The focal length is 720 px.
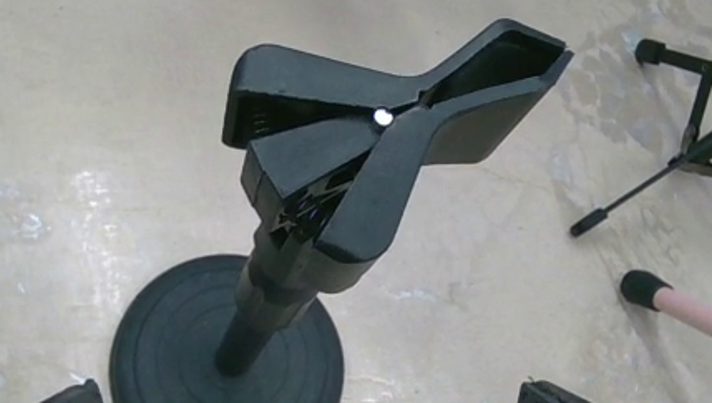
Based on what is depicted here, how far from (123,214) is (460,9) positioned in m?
0.262

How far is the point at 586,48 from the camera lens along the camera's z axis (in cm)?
50.3

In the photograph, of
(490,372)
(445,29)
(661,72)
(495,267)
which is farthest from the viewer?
(661,72)

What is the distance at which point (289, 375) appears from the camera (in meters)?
0.332

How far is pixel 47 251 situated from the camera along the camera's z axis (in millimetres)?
340

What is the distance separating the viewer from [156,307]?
334 millimetres

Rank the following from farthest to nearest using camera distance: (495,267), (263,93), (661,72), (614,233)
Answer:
1. (661,72)
2. (614,233)
3. (495,267)
4. (263,93)

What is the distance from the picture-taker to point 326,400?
1.102ft

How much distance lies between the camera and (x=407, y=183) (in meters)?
0.143

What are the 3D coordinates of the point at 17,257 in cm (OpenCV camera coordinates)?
(-16.2, 2.7, 33.5)

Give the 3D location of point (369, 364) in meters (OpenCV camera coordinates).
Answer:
(0.006, 0.082, 0.362)

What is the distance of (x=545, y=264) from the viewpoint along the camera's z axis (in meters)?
0.418

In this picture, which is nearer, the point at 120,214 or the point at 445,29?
the point at 120,214

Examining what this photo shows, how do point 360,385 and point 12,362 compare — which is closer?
point 12,362

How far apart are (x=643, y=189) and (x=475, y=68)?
11.63 inches

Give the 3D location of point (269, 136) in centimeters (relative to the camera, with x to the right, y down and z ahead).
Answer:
(-1.8, -1.3, 15.0)

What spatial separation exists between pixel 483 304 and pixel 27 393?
0.766ft

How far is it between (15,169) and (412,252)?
0.211 meters

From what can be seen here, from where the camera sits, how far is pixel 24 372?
314 mm

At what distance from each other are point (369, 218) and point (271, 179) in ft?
0.067

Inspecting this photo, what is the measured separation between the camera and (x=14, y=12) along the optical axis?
390 millimetres

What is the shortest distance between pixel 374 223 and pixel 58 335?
0.241m

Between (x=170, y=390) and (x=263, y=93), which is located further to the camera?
(x=170, y=390)
